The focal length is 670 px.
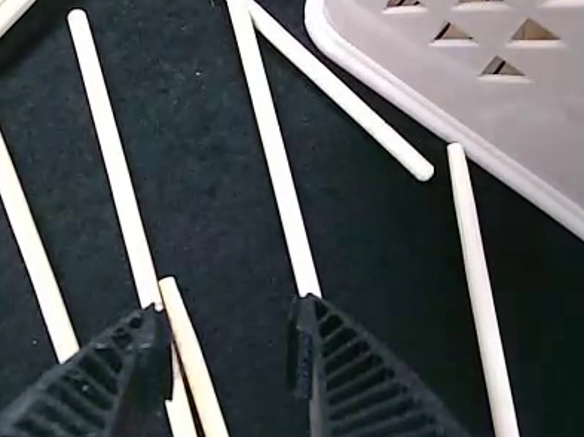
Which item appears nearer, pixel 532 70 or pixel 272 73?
pixel 532 70

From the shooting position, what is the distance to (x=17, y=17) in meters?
0.189

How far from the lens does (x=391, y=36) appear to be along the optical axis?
0.190 metres

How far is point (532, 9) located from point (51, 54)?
12.8 centimetres

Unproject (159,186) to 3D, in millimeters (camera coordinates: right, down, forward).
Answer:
(-37, -9, 185)

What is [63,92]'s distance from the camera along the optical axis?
189 mm

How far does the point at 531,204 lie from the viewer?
204 millimetres

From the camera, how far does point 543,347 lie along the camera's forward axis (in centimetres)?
18.9

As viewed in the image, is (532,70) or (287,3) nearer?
(532,70)

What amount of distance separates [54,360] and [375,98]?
0.119m

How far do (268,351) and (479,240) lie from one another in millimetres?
68

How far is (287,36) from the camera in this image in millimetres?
206

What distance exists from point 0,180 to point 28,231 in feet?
0.055

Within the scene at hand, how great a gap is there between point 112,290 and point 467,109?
0.110 m

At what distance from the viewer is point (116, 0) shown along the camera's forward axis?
20.2 centimetres

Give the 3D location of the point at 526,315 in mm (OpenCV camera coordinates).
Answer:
(64, 27, 191)

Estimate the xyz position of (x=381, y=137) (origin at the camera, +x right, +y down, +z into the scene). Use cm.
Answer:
(2.6, -2.3, 20.0)

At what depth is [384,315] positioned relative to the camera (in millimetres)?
184

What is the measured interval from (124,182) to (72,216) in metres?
0.017

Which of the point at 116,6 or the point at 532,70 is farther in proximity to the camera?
the point at 116,6

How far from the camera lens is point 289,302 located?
0.181 meters
